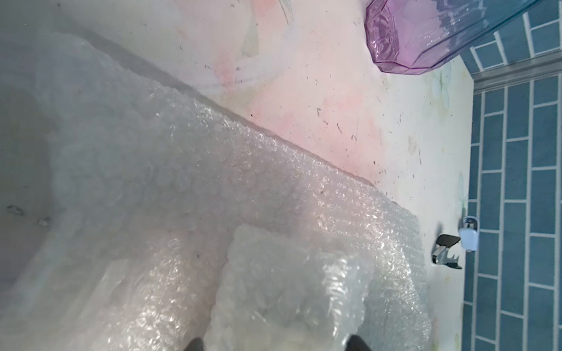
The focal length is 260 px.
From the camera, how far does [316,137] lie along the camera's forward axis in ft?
0.71

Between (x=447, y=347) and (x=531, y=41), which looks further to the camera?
(x=531, y=41)

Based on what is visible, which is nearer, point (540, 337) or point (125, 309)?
point (125, 309)

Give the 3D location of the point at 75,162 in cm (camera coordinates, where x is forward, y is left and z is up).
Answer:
(10.7, 8.5, 0.5)

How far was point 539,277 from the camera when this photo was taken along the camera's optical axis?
0.51 metres

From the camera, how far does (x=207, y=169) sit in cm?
14.7

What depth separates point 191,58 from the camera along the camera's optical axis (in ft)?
0.47

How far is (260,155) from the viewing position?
6.84 inches

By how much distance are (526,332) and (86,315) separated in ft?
2.42

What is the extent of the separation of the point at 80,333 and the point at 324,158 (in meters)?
0.18

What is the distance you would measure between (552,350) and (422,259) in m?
0.38

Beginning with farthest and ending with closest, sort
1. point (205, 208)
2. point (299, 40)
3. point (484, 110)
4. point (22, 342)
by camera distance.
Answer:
point (484, 110) > point (299, 40) > point (205, 208) > point (22, 342)

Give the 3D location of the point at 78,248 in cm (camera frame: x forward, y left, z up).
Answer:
(10.6, 8.4, -2.8)

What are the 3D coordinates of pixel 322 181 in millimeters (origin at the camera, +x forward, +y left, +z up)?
(218, -34, -5)

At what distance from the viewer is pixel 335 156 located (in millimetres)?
232

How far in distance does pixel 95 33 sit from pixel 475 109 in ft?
2.47

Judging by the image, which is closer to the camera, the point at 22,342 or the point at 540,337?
the point at 22,342

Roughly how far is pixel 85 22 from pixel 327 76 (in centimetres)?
16.8

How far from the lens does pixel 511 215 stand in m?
0.56

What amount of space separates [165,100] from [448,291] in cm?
54.0

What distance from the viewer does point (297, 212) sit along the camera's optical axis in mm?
197

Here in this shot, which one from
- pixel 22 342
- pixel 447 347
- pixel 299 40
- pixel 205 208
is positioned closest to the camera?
pixel 22 342

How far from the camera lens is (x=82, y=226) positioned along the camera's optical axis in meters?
0.11
